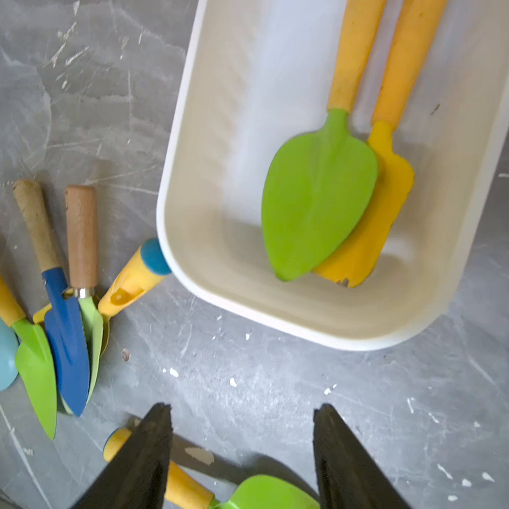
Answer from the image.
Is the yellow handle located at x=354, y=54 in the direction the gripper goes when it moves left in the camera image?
no
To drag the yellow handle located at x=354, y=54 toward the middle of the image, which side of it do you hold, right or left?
left
